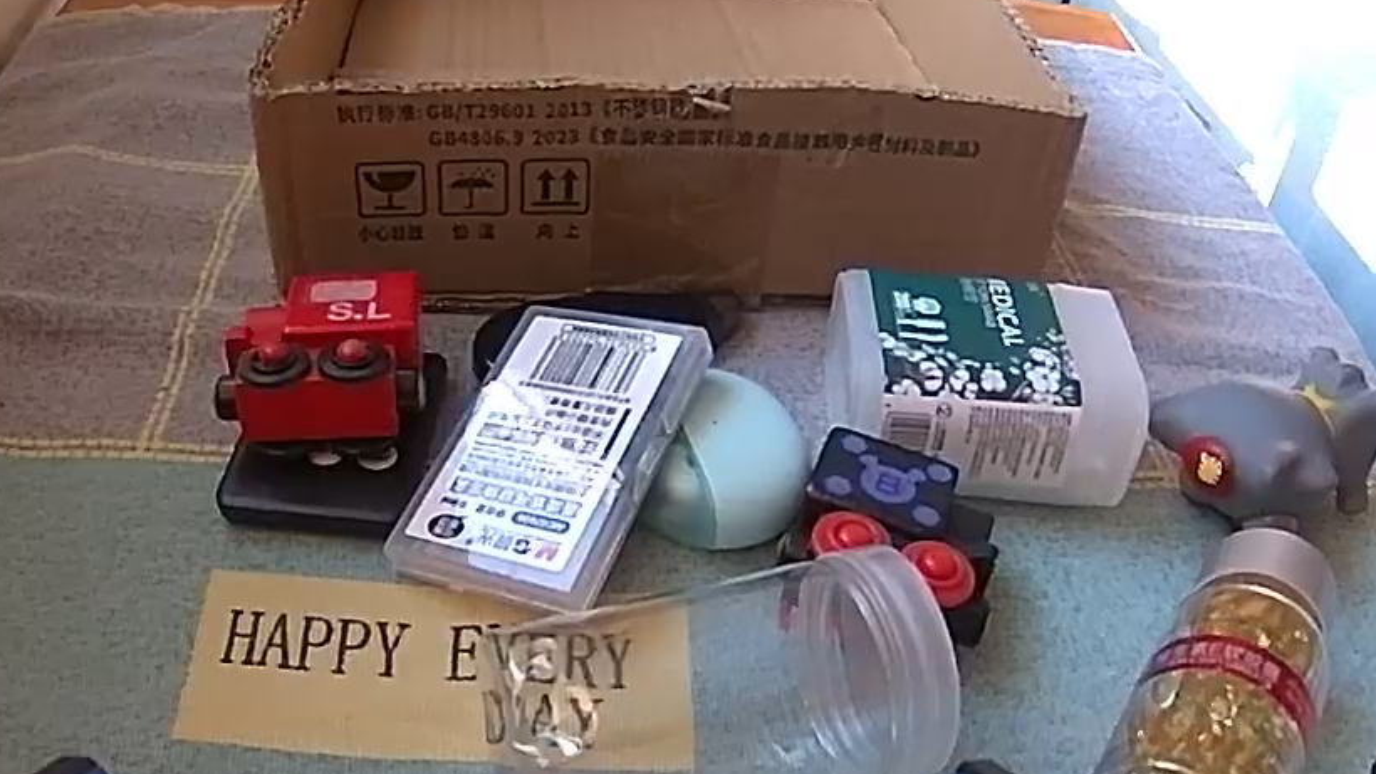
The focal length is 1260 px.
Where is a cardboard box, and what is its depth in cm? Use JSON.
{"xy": [715, 131], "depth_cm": 34.7}
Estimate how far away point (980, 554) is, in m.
0.286
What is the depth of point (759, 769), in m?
0.274
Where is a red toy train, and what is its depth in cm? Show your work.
Position in the image: (324, 366)
Endpoints: (227, 370), (422, 370)
Apparent span = 422 − 227 = 195 px
Actual span ≈ 5.0 cm
Distance = focal length × actual span / apparent span = 1260 × 5.0 / 195 = 32.3 cm
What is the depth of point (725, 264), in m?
0.380
